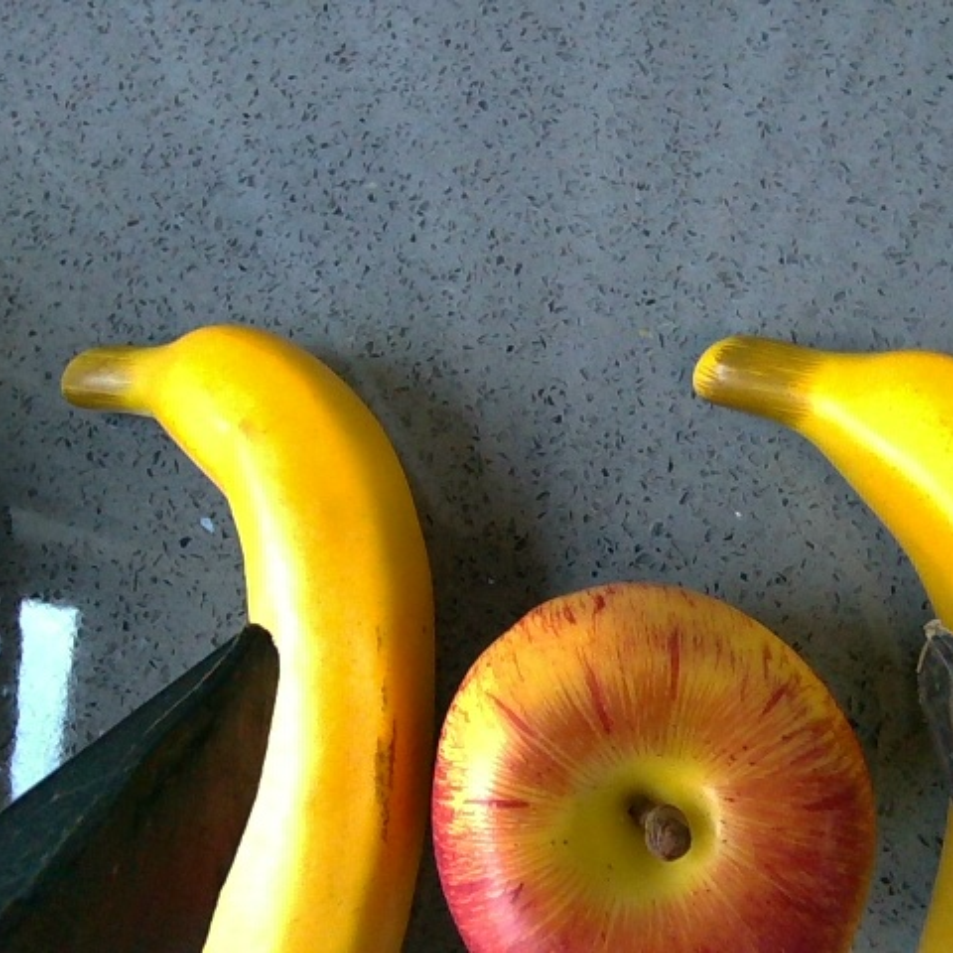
Operator: Where does the red apple seen at 654,773 sit laterally compared with the fingertips (m)? Leave out the unit. Positive means right.
Robot: 0.011
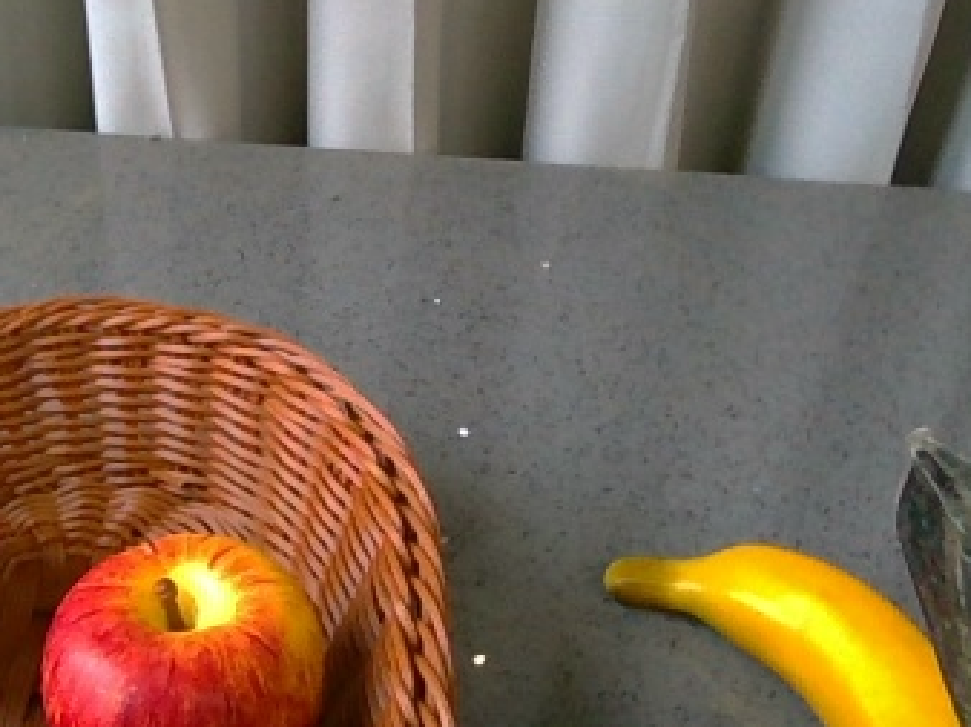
Operator: Where does the banana seen at 854,711 sit laterally compared with the fingertips (m)? Leave out the unit. Use signs: + is right.
Robot: 0.148
